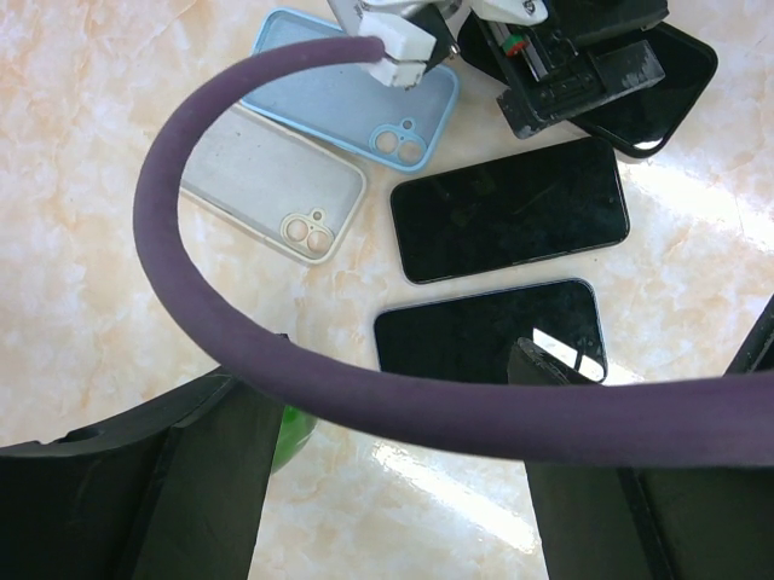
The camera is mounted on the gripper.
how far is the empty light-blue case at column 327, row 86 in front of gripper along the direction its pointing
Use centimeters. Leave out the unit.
24.4
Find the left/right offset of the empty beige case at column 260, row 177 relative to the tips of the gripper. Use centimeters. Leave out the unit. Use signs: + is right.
-10.0
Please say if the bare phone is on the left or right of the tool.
right
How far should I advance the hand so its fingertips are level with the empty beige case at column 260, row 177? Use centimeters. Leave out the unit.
20.4
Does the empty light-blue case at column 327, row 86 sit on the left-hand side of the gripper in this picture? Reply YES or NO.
YES
